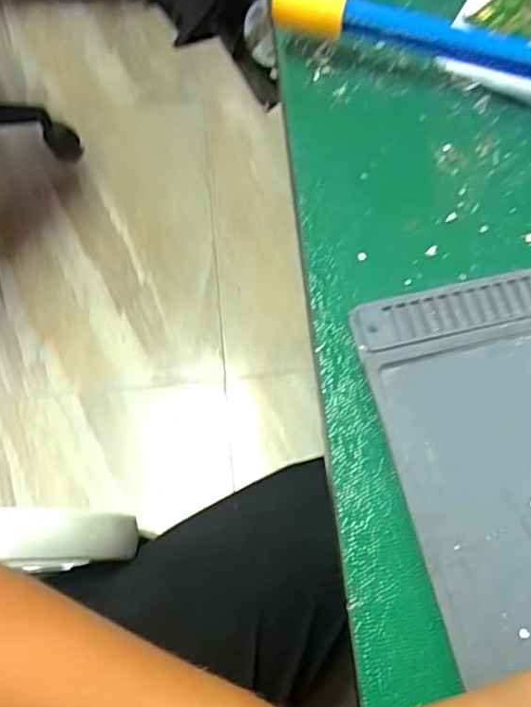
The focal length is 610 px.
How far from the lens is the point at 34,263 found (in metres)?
1.26

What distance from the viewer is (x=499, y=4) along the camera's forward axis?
0.34 m

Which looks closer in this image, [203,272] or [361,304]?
[361,304]

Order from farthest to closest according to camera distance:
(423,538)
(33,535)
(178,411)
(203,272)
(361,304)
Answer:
1. (203,272)
2. (178,411)
3. (33,535)
4. (361,304)
5. (423,538)

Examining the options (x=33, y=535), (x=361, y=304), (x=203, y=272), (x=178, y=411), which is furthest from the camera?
(x=203, y=272)

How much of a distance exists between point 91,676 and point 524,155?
0.981ft

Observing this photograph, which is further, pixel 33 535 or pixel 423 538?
pixel 33 535

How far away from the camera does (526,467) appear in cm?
23.3

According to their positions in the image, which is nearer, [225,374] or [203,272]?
[225,374]

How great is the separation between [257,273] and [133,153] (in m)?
0.41

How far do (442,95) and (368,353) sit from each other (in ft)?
0.49

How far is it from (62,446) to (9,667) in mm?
902

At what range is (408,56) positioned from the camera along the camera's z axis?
324mm

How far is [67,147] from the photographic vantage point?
4.340 ft

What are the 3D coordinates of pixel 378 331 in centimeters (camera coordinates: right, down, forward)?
(4.9, -0.8, 26.0)

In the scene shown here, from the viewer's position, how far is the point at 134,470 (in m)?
1.09

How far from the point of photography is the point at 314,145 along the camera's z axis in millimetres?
305

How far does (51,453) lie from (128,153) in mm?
679

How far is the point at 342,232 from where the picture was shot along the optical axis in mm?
285

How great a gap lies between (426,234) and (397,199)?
22 mm

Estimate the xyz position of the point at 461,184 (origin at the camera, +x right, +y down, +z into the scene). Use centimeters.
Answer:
(9.3, -7.8, 29.4)

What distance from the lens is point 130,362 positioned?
1.12m

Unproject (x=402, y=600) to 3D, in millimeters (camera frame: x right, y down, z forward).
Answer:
(51, 93, 214)
